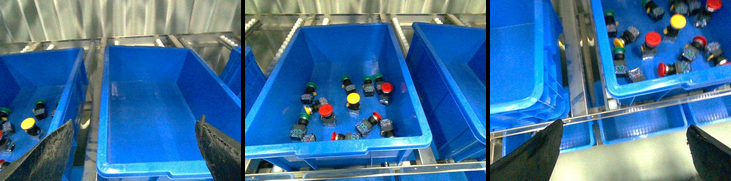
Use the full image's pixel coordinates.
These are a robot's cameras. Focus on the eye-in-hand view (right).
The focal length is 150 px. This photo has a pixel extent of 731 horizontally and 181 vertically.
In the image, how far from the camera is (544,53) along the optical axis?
23.6 centimetres

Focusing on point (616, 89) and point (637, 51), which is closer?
point (616, 89)

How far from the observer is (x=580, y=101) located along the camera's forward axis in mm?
333

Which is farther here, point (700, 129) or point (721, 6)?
point (721, 6)

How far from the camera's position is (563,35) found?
40.3cm

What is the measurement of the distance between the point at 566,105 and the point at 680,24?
32.8 centimetres

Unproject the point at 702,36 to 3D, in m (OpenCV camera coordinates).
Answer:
(0.246, -0.151, 0.398)

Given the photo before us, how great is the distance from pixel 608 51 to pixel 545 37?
0.368 feet

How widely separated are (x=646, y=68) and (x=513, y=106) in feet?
1.01

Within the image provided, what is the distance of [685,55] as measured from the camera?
0.38m

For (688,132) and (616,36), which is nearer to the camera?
(688,132)

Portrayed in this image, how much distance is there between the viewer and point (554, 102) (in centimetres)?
25.3

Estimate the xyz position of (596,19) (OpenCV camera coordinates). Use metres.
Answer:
(-0.026, -0.131, 0.268)

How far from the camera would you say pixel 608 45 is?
24.7cm

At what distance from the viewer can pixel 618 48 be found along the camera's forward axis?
1.279 ft

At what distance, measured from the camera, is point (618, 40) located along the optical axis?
400 millimetres
